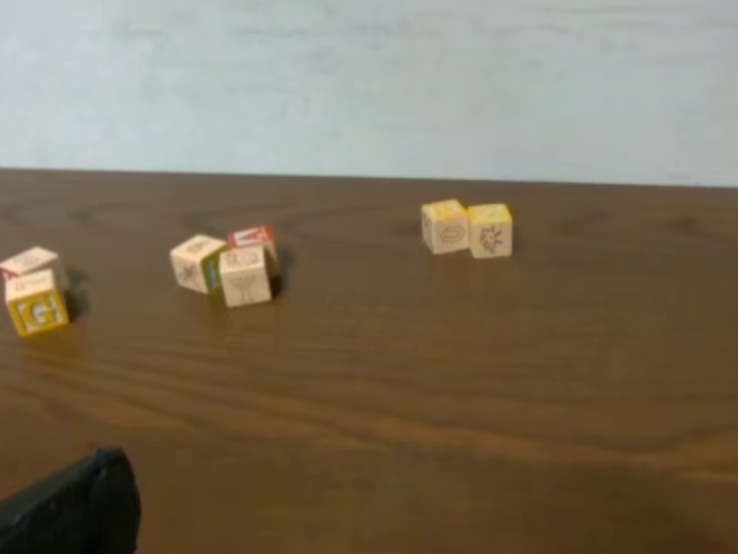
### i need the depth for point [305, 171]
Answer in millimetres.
Roughly 630 millimetres.

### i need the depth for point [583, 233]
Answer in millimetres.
Roughly 484 millimetres.

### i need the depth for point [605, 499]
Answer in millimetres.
Roughly 280 millimetres.

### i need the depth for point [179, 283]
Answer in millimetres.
Roughly 481 millimetres.

